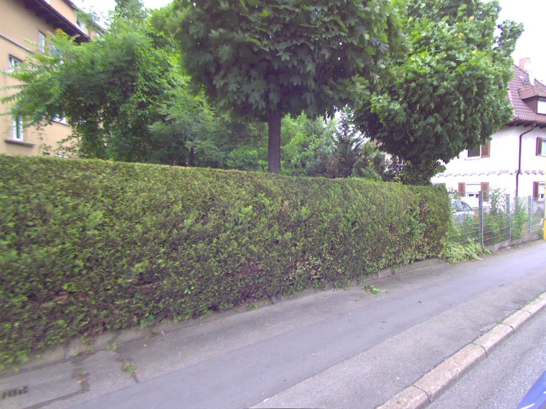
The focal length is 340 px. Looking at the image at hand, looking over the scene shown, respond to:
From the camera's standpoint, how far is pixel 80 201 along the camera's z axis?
280 centimetres

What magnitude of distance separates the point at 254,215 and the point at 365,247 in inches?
88.2

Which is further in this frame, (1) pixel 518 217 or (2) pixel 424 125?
(1) pixel 518 217

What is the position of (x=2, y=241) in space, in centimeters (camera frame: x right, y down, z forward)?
(-192, 25, 248)

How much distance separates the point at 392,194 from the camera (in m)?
5.75

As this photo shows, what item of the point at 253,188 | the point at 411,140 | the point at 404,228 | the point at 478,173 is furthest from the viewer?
the point at 478,173

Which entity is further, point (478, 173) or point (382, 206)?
point (478, 173)

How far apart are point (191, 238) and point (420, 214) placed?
4.91 meters

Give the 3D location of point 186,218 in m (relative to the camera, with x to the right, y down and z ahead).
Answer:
(-0.85, 0.13, 3.35)

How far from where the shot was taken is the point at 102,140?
9912mm

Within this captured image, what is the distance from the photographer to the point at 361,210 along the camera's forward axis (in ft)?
16.7

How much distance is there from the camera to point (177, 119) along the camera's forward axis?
8.41m

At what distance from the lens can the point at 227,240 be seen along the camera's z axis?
364cm

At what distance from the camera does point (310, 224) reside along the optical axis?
4.44 meters

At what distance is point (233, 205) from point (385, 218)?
2.98m

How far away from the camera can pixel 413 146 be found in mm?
6898

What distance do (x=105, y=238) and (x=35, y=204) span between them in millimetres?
548

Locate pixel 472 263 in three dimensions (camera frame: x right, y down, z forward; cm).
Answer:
(447, 127, 743)

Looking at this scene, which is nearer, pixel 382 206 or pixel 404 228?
pixel 382 206

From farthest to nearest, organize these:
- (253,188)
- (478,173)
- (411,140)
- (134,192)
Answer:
1. (478,173)
2. (411,140)
3. (253,188)
4. (134,192)

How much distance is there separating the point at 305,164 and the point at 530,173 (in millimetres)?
19679

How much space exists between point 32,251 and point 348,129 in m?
8.64

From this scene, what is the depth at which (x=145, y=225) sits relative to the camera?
3.09 metres
